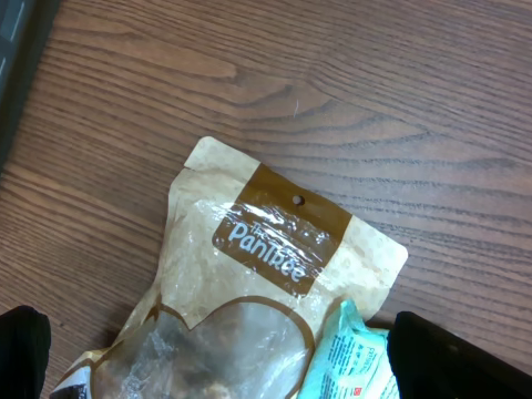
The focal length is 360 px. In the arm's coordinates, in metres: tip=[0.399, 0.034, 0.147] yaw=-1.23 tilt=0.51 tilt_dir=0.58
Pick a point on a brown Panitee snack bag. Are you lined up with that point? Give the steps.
Brown Panitee snack bag: at (269, 255)
Spot straight below the gripper: (240, 263)
Offset right in the image ≈ 0.018 m
Offset up in the image ≈ 0.005 m
Image right, in the arm's axes = (cos(yaw), sin(yaw)) = (cos(-1.23), sin(-1.23)) = (0.334, -0.942)
Image up, in the arm's axes = (-sin(yaw), cos(yaw)) = (0.942, 0.334)
Move = offset right × image right + offset up × image up = 0.018 × (0.334, -0.942) + 0.005 × (0.942, 0.334) = (0.011, -0.015) m
Target = tip + move = (0.399, 0.034) + (0.011, -0.015) = (0.410, 0.019) m
Length of the move = √(0.011² + (-0.015)²) = 0.019 m
Lined up (within 0.02 m)? 0.019 < 0.02, so yes
